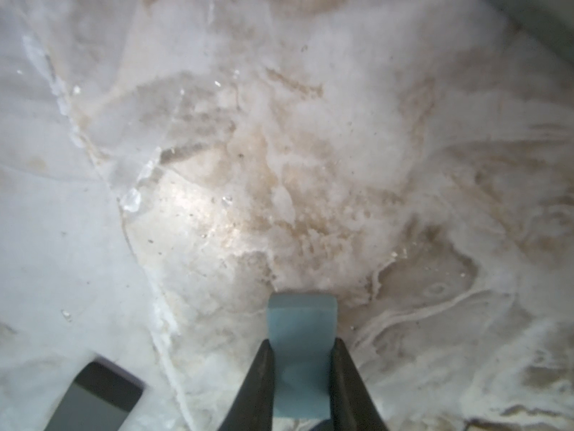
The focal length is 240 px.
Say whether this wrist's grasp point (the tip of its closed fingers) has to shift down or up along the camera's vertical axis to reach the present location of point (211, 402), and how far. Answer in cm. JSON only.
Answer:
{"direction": "down", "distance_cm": 2.6}

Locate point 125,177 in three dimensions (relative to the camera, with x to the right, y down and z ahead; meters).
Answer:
(-0.055, -0.012, 0.087)

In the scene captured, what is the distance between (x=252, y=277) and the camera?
92mm

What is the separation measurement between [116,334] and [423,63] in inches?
5.71

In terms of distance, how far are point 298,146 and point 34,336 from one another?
13.0 cm

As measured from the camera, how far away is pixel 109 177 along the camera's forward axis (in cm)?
8.8

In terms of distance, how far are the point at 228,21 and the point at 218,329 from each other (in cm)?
10.0

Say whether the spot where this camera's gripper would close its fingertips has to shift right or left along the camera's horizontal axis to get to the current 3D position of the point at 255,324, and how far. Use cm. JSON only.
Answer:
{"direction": "left", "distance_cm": 1.9}

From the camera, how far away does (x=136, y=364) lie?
10.7 centimetres

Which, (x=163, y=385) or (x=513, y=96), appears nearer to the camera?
(x=513, y=96)

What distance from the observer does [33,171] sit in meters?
0.09

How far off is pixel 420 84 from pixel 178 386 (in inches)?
5.59

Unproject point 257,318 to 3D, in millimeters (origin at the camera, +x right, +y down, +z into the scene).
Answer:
(-11, 37, 96)

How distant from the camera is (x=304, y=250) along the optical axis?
0.288 feet

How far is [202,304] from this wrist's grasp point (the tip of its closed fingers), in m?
0.04

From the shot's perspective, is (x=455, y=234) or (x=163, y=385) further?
(x=163, y=385)

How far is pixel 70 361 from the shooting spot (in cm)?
10.9

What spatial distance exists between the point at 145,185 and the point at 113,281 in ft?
0.13

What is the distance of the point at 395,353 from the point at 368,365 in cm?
1.2

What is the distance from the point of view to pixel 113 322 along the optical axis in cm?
10.2

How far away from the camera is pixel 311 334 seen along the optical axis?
0.08 metres

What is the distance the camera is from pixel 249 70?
75 mm

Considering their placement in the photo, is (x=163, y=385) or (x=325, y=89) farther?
(x=163, y=385)

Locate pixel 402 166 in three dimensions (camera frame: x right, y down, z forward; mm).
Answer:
(39, -15, 78)

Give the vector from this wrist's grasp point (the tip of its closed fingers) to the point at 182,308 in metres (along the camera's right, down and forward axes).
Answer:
(-0.048, -0.016, 0.003)
